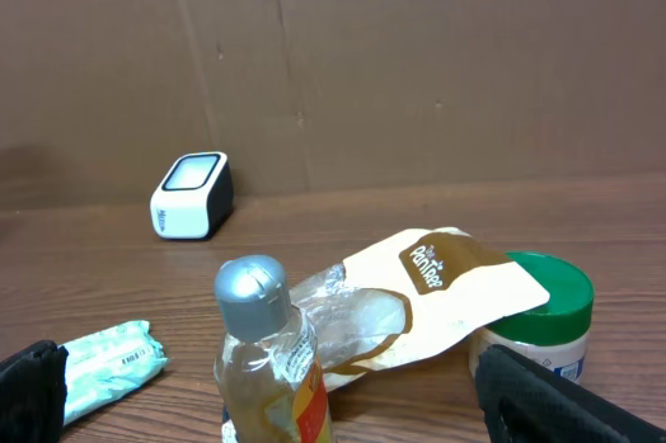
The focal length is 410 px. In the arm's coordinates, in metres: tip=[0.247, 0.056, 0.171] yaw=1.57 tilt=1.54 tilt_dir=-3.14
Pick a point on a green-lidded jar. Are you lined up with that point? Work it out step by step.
Green-lidded jar: at (539, 309)
Going straight down, the gripper lands: below the image
Offset right in the image ≈ 0.130 m
Offset up in the image ≈ 0.114 m
Image right, in the arm's axes = (cos(yaw), sin(yaw)) = (cos(1.57), sin(1.57)) = (0.001, 1.000)
Image up, in the arm's axes = (-sin(yaw), cos(yaw)) = (-1.000, 0.001)
Move = offset right · image right + offset up · image up = 0.130 · (0.001, 1.000) + 0.114 · (-1.000, 0.001) = (-0.114, 0.130) m
New position = tip + move = (0.247, 0.056) + (-0.114, 0.130) = (0.133, 0.186) m
Distance to move = √((-0.114)² + 0.130²) = 0.173 m
Lined up (within 0.02 m)? 0.173 ≥ 0.02, so no
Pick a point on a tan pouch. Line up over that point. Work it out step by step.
Tan pouch: at (436, 291)
Going straight down, the gripper lands: below the image
Offset right in the image ≈ 0.086 m
Offset up in the image ≈ 0.155 m
Image right, in the arm's axes = (cos(yaw), sin(yaw)) = (cos(1.57), sin(1.57)) = (0.001, 1.000)
Image up, in the arm's axes = (-sin(yaw), cos(yaw)) = (-1.000, 0.001)
Move = offset right · image right + offset up · image up = 0.086 · (0.001, 1.000) + 0.155 · (-1.000, 0.001) = (-0.155, 0.086) m
New position = tip + move = (0.247, 0.056) + (-0.155, 0.086) = (0.092, 0.142) m
Distance to move = √((-0.155)² + 0.086²) = 0.177 m
Lined up before the move (within 0.02 m)? 0.177 ≥ 0.02, so no
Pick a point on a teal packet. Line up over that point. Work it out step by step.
Teal packet: at (113, 362)
Going straight down, the gripper lands: below the image
Offset right in the image ≈ -0.171 m
Offset up in the image ≈ 0.182 m
Image right, in the arm's axes = (cos(yaw), sin(yaw)) = (cos(1.57), sin(1.57)) = (0.001, 1.000)
Image up, in the arm's axes = (-sin(yaw), cos(yaw)) = (-1.000, 0.001)
Move = offset right · image right + offset up · image up = -0.171 · (0.001, 1.000) + 0.182 · (-1.000, 0.001) = (-0.182, -0.171) m
New position = tip + move = (0.247, 0.056) + (-0.182, -0.171) = (0.065, -0.115) m
Distance to move = √((-0.182)² + (-0.171)²) = 0.250 m
Lined up before the move (within 0.02 m)? 0.250 ≥ 0.02, so no
